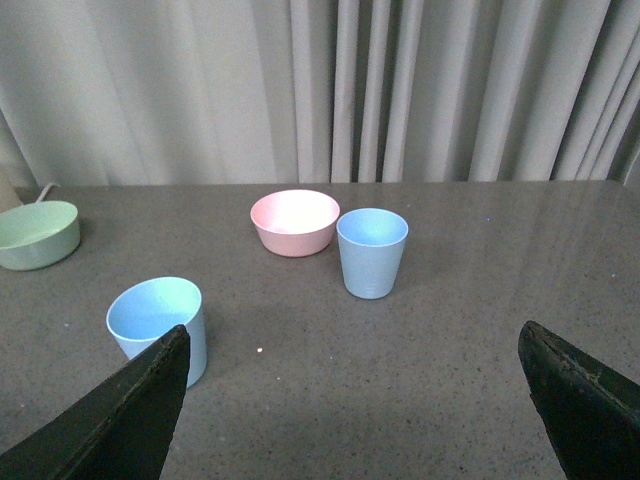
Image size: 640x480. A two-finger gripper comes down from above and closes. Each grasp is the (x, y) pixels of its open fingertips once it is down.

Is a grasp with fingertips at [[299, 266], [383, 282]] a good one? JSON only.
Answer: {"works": false, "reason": "slips"}

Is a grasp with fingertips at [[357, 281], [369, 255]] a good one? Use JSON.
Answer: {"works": true}

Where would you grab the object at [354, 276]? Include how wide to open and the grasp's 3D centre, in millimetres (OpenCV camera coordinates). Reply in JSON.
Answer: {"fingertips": [[327, 257], [411, 268]], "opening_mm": 89, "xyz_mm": [51, 19, 419]}

